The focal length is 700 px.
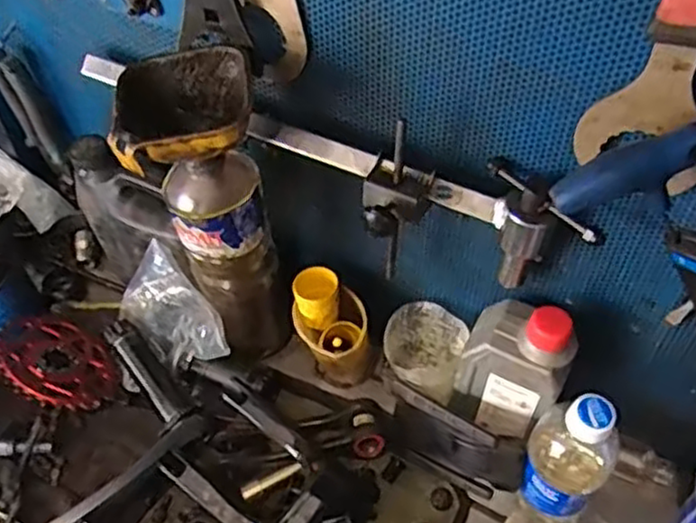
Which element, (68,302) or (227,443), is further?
(68,302)

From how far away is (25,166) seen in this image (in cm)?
79.5

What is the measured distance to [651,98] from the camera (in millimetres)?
392

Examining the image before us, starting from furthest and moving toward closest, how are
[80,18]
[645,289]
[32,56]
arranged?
[32,56] > [80,18] > [645,289]

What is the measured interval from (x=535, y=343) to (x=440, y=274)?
0.118 m

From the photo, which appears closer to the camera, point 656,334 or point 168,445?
point 656,334

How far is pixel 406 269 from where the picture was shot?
2.022ft

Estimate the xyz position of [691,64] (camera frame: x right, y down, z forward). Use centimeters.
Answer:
(18.1, -10.4, 36.9)

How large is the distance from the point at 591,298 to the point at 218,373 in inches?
13.03

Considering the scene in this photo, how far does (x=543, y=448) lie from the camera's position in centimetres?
52.4

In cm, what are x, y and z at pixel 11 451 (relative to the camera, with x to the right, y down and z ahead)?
(-31.0, 17.5, 64.6)

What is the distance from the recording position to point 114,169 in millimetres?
624

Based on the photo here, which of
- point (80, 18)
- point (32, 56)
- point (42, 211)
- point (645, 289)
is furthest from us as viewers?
point (42, 211)

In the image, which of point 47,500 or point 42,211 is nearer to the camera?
point 47,500

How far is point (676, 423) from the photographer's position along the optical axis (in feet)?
1.972

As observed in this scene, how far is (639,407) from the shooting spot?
1.949 ft

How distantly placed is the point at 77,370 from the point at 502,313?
0.412 metres

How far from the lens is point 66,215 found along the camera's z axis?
765 mm

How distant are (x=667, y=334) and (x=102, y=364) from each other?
1.699 feet

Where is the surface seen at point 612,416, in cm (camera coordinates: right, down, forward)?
(18.1, 10.6, 47.9)

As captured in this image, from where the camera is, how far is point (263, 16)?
50.2 cm

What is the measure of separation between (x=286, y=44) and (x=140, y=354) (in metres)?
0.325

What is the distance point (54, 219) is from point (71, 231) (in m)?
0.037
